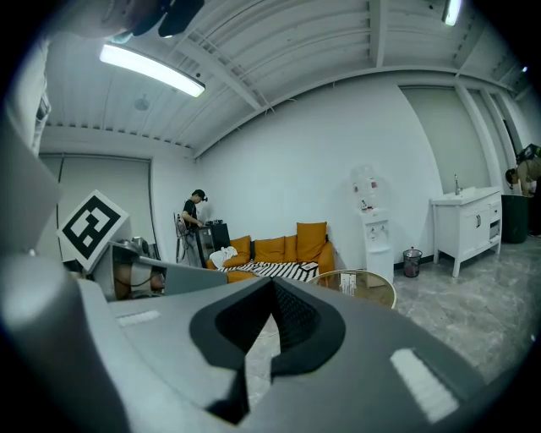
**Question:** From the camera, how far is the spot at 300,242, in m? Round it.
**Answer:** 1.5 m

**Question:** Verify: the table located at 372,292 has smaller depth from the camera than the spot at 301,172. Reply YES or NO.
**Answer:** YES

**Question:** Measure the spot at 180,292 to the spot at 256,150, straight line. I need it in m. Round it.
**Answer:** 2.1 m

